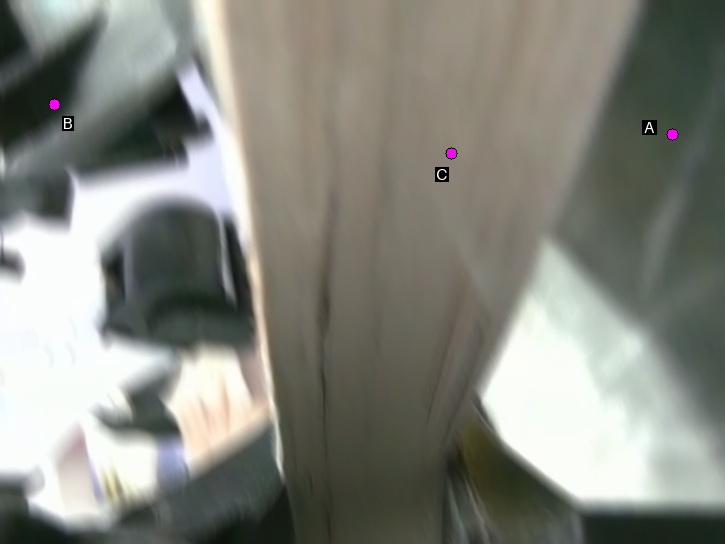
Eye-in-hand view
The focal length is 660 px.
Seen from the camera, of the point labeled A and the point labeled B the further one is the point labeled B.
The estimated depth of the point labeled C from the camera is 2.4 inches.
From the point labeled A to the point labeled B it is 6.8 inches.
